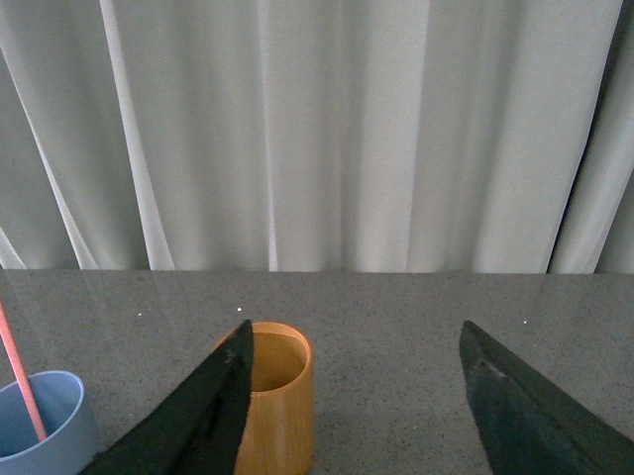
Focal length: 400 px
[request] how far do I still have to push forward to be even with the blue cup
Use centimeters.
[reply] Approximately 9.8 centimetres.
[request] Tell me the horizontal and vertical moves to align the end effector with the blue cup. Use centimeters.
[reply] 19.0 centimetres left; 20.5 centimetres down.
